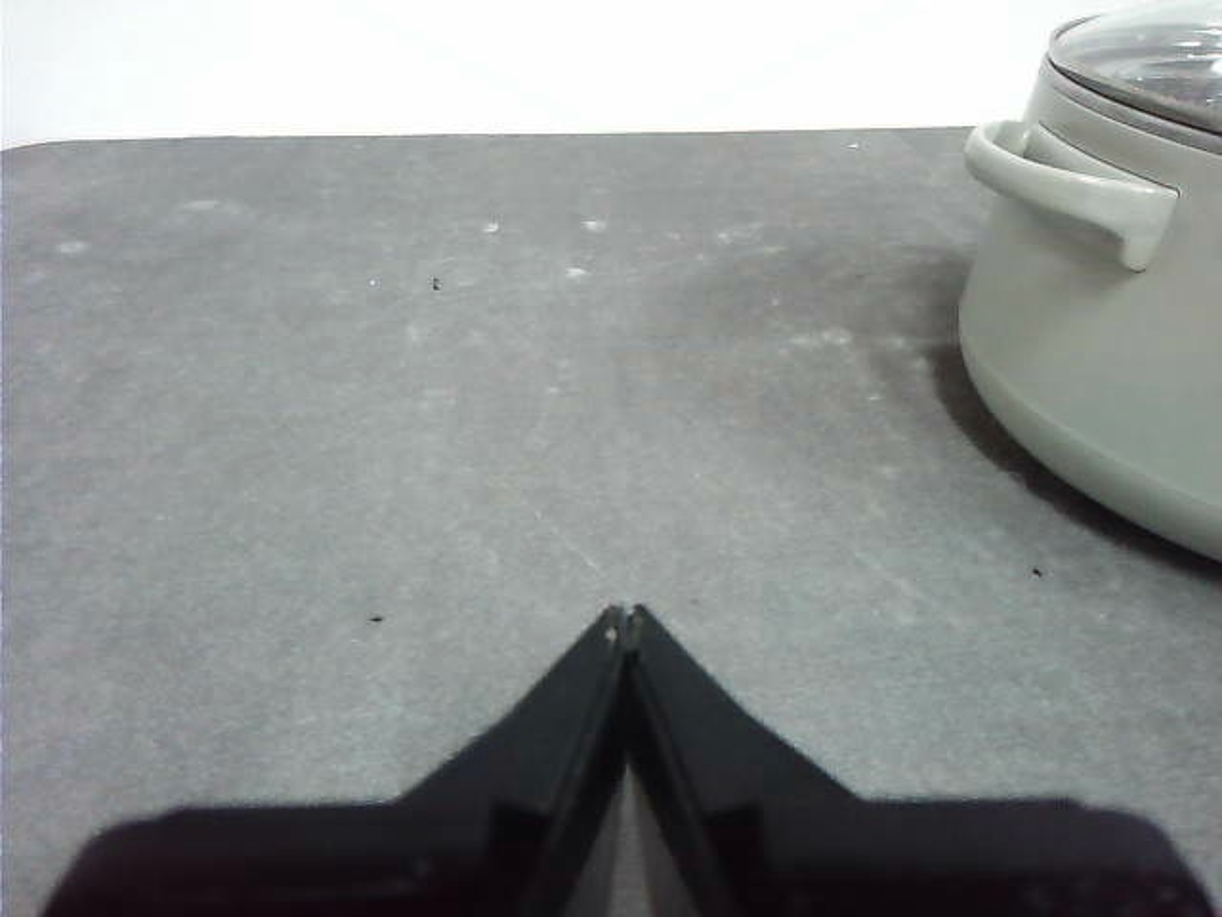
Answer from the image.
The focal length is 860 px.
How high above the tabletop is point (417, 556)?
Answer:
0 millimetres
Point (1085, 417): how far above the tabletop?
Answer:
44 millimetres
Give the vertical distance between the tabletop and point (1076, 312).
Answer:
75 millimetres
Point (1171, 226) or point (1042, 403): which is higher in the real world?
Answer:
point (1171, 226)
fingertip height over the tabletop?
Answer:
103 millimetres
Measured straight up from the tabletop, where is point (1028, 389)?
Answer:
40 millimetres
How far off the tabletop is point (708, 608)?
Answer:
0 millimetres
